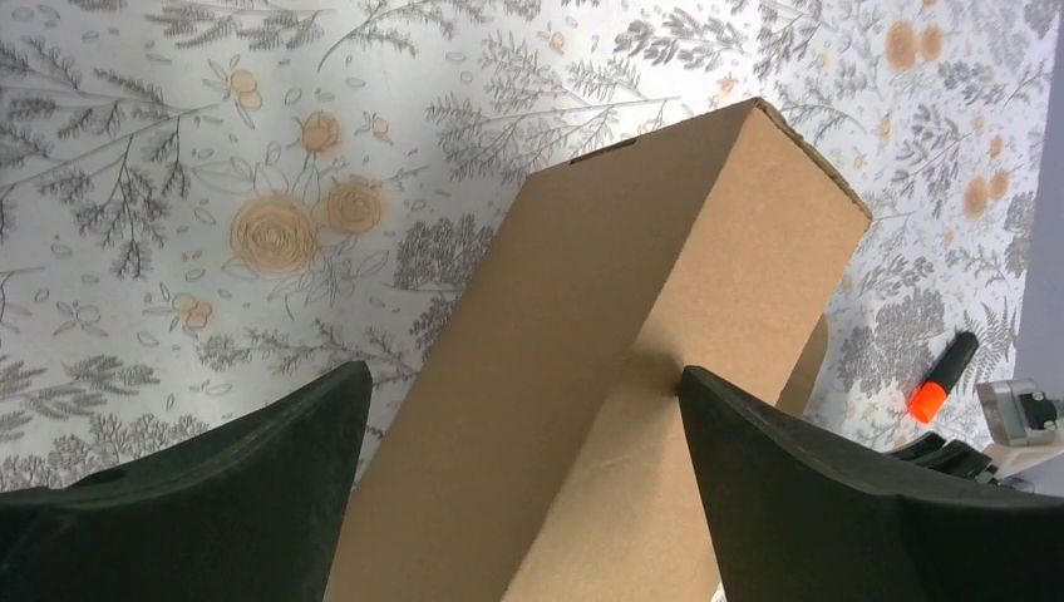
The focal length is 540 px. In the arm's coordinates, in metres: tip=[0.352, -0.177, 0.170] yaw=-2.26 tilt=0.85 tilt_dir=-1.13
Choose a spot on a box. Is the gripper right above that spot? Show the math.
Box: at (666, 257)
Where the gripper would land: (400, 306)
Gap right in the image ≈ 0.039 m
Gap up in the image ≈ 0.032 m
Image right, in the arm's axes = (cos(yaw), sin(yaw)) = (cos(-2.26), sin(-2.26)) = (-0.636, -0.772)
Image up, in the arm's axes = (-sin(yaw), cos(yaw)) = (0.772, -0.636)
Move = gap right * image right + gap up * image up = 0.039 * (-0.636, -0.772) + 0.032 * (0.772, -0.636) = (0.000, -0.050) m
Target = tip + move = (0.352, -0.177) + (0.000, -0.050) = (0.352, -0.227) m
Length of the move = sqrt(0.000^2 + (-0.050)^2) = 0.050 m
Lined up (within 0.02 m)? 0.050 >= 0.02, so no
